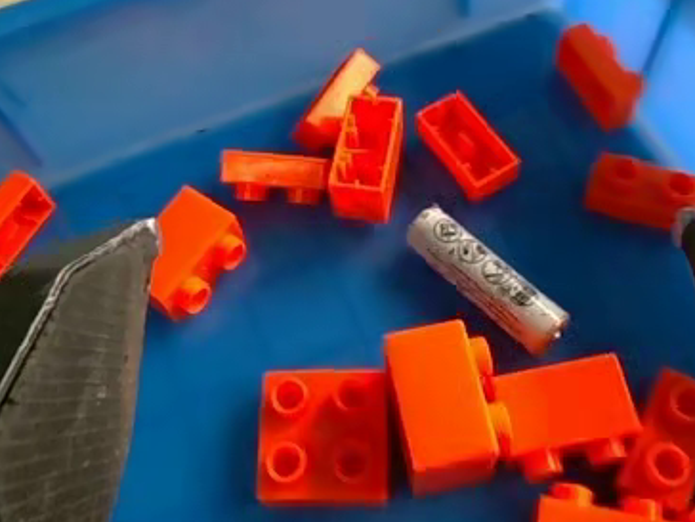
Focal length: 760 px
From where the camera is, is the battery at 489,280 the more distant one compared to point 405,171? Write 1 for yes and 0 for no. 0
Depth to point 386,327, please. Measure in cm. 20.2 cm.
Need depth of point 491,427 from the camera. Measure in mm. 168 mm.
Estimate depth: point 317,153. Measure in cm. 22.9 cm.
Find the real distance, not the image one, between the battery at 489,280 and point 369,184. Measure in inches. 1.7 in.
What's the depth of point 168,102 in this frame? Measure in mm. 225 mm.
